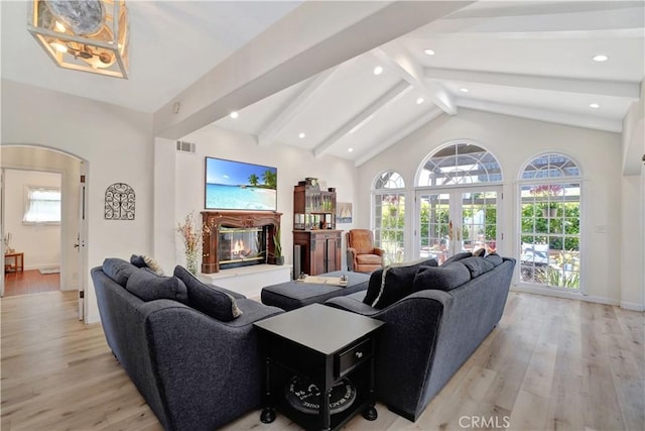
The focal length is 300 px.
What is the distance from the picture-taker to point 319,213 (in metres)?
6.66

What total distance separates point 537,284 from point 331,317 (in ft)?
16.9

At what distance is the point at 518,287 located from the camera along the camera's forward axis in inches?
222

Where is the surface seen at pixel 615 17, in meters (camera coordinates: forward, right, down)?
(2.34, 2.27, -1.53)

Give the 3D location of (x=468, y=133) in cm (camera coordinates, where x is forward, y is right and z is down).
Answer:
(621, 299, -168)

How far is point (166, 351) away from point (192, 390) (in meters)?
0.31

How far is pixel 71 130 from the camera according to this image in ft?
12.1

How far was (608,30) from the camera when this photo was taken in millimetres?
2398

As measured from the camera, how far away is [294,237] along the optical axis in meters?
6.41

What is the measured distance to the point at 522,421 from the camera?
2.03 m

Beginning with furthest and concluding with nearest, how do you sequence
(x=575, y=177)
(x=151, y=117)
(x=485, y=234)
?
1. (x=485, y=234)
2. (x=575, y=177)
3. (x=151, y=117)

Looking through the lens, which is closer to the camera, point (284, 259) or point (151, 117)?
point (151, 117)

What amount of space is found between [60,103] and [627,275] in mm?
8111

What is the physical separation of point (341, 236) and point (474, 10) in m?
5.24

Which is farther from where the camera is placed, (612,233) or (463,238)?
(463,238)

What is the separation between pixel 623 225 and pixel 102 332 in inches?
292

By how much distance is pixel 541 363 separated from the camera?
2.82 meters

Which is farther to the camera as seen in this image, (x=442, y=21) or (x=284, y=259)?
(x=284, y=259)

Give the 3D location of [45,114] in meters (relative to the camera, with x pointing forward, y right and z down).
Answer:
(3.52, -3.22, -1.17)

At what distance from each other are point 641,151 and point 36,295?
9263 millimetres

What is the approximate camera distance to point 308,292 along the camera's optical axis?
11.3 feet

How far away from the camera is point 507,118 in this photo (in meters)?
5.78

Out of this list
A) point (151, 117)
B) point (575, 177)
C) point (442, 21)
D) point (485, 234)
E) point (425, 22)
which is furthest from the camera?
point (485, 234)
